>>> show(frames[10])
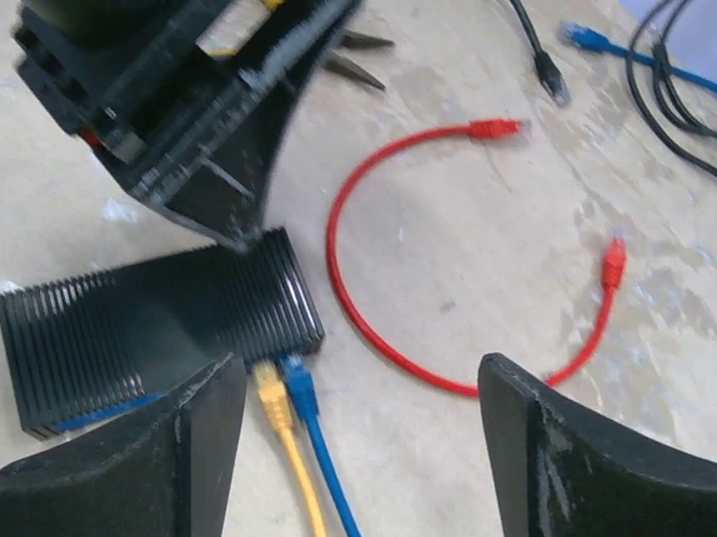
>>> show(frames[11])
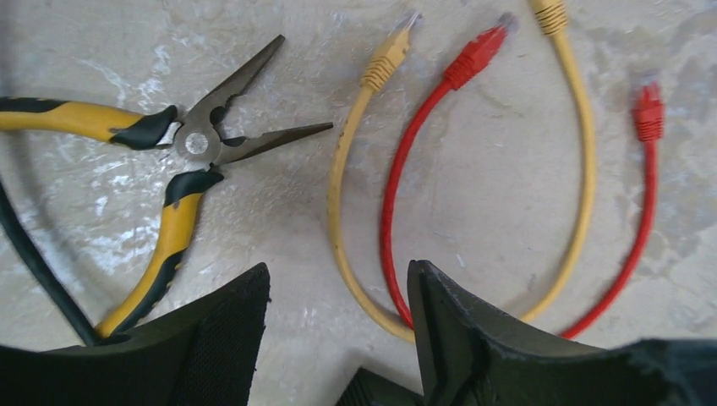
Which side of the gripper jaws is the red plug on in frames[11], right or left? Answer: right
